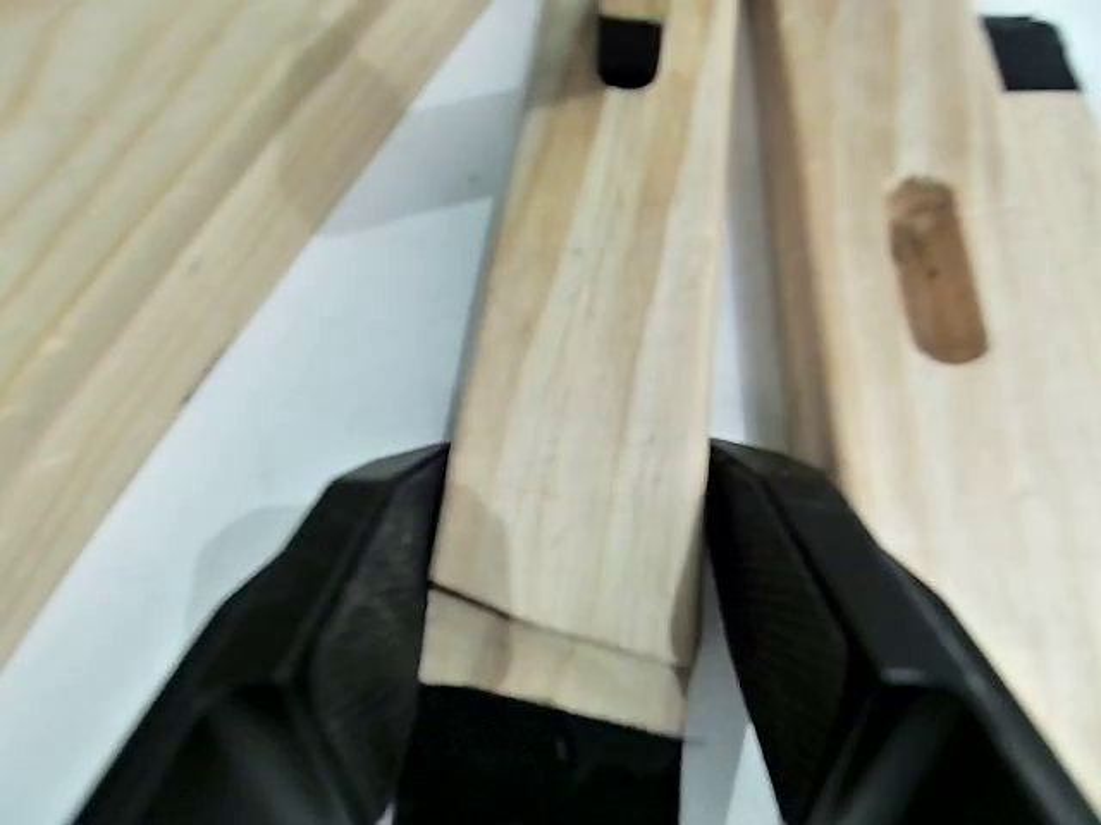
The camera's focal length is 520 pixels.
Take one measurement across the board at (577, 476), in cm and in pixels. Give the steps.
Physical size ≈ 11.4 cm
Edge pixels: (553, 703), (620, 91)
Apparent size = sqrt((620 - 553)^2 + (703 - 91)^2) = 616 px
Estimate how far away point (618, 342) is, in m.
0.092
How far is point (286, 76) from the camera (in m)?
0.112
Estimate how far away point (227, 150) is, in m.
0.107
